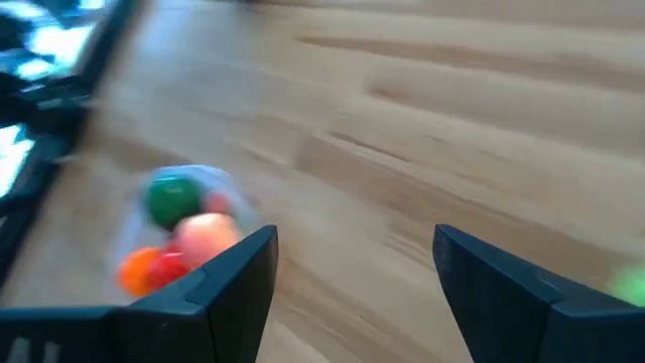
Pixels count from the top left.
Q1. How far do I shift left or right to line up with the tupperware @ (219, 179) in cm? Reply in plain English.
A1. The arm's lateral step to align the jaws with the tupperware @ (219, 179) is 12.4 centimeters to the left.

Q2. Along the tool's pointing axis, how far past the tip is the tupperware @ (219, 179) in cm? Reply in plain English.
A2. Looking down the gripper's axis, the fingertips are behind the tupperware @ (219, 179) by 22.8 centimeters.

